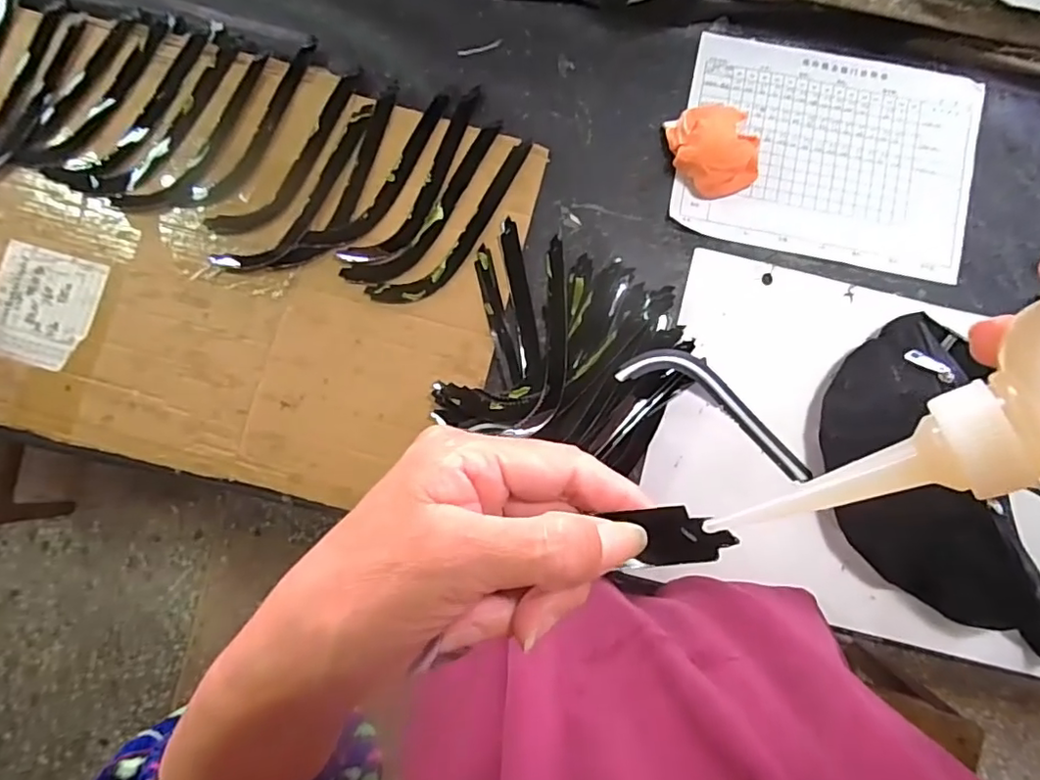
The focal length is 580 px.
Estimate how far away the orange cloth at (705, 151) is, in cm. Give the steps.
Edges: (666, 144), (759, 144)
Physical span ≈ 8.9 cm
Span in pixels = 759 - 666 = 93 px
Distance = focal length * physical span / span in pixels = 580 * 8.9 / 93 = 55.5 cm
